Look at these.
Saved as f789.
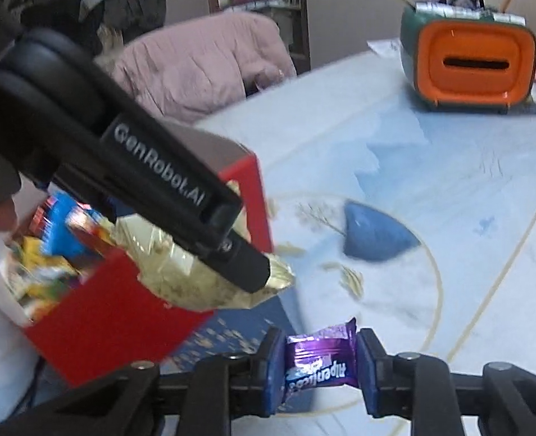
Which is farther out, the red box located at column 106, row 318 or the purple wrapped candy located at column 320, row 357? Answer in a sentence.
The red box is the farther one.
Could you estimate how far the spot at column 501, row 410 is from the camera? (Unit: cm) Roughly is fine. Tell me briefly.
Around 7 cm.
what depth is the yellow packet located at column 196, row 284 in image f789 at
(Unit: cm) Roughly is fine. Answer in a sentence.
I'd say 18 cm.
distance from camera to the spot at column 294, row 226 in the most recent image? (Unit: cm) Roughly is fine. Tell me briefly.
Around 41 cm.
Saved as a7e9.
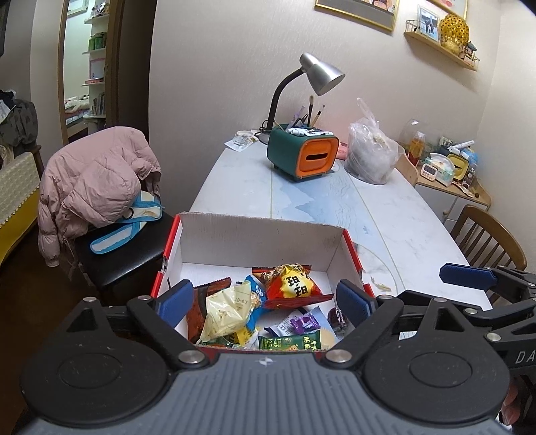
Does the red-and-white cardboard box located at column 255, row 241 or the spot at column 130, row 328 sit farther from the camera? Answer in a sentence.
It's the red-and-white cardboard box located at column 255, row 241.
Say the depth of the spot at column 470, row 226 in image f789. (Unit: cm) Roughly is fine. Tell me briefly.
37 cm.
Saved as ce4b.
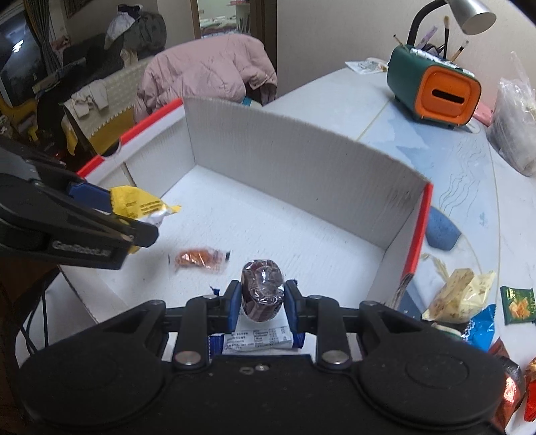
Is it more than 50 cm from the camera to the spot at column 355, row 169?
no
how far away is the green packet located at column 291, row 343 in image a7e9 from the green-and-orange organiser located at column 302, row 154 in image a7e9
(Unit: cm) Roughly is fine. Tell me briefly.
About 53 cm.
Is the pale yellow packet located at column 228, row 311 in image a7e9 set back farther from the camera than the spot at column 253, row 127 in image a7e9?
no
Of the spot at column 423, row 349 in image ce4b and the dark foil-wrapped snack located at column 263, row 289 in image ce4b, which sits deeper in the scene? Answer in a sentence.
That's the dark foil-wrapped snack located at column 263, row 289 in image ce4b.
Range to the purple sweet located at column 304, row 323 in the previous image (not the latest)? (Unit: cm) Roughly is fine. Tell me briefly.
Looks like 32 cm.
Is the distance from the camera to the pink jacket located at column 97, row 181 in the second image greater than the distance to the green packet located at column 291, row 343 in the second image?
yes
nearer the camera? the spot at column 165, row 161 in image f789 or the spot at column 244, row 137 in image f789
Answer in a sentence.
The spot at column 165, row 161 in image f789 is nearer the lens.
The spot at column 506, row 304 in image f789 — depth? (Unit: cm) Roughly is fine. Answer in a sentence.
Its depth is about 30 cm.
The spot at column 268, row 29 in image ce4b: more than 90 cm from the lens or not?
yes
